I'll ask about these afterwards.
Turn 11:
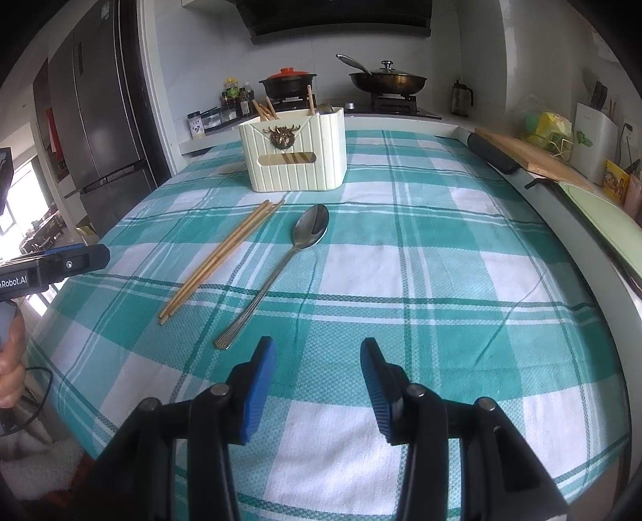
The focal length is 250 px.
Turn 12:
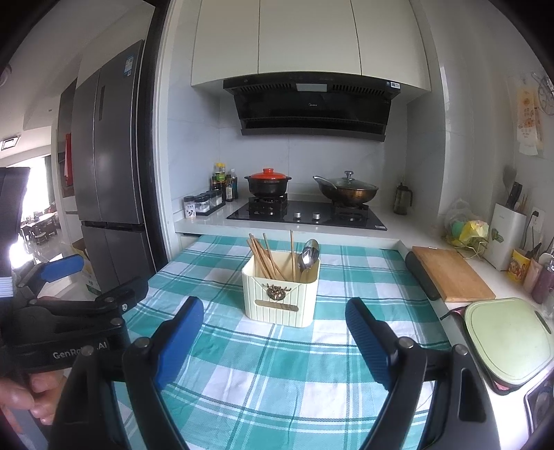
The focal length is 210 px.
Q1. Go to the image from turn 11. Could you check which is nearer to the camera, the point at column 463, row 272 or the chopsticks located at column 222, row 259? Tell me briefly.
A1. Closer: the point at column 463, row 272

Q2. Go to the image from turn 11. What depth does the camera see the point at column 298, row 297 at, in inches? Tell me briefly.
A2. Close to 9 inches.

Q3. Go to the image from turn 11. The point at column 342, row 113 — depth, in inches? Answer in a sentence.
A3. That's 14 inches.

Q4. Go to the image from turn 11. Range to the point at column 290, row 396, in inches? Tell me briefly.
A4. Somewhere near 6 inches.

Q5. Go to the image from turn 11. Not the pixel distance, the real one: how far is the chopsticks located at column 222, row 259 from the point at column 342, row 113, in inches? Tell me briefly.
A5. About 12 inches.

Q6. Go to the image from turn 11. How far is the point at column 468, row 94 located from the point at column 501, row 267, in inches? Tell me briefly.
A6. Best guess: 44 inches.

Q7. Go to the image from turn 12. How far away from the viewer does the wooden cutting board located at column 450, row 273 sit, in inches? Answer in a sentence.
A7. Its depth is about 19 inches.

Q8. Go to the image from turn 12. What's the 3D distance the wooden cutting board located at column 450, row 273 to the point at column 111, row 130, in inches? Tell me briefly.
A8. Just about 63 inches.

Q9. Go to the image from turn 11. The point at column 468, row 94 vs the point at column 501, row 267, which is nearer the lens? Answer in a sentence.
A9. The point at column 501, row 267 is in front.

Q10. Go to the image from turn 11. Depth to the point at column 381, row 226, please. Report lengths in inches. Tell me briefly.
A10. Somewhere near 12 inches.

